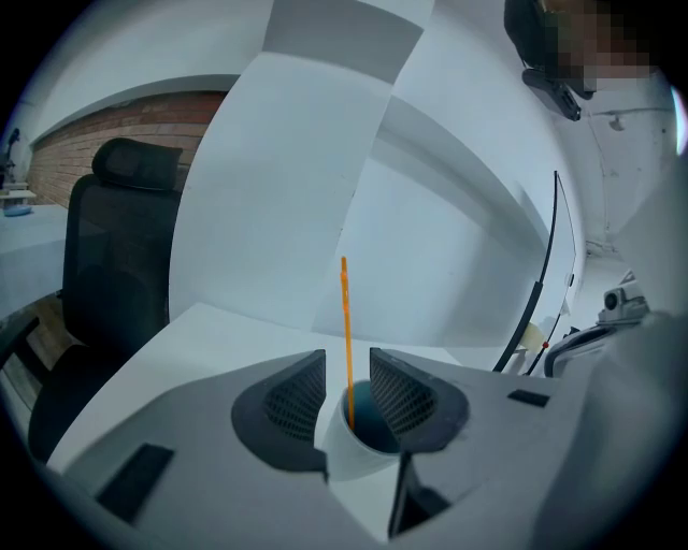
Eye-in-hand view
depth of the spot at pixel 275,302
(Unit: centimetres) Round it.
around 36 centimeters

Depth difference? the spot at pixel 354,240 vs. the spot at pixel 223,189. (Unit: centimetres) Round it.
around 27 centimeters

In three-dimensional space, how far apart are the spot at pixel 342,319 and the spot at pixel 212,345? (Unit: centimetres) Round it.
around 43 centimeters

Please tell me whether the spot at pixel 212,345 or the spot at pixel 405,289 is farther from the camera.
the spot at pixel 405,289

